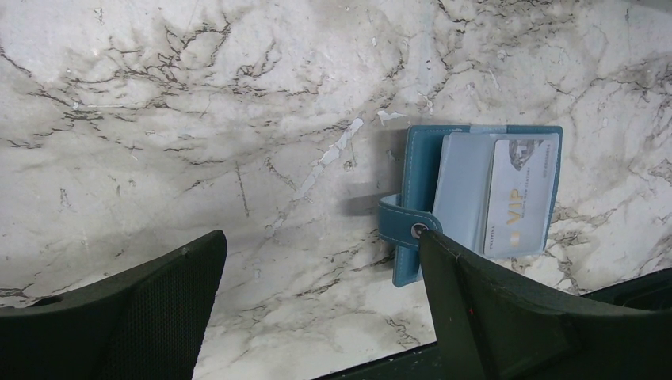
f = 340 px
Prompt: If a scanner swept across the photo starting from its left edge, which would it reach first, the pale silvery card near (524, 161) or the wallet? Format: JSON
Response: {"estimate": "the wallet"}

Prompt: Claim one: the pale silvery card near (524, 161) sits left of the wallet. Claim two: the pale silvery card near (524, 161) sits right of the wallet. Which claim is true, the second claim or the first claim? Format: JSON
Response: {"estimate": "the second claim"}

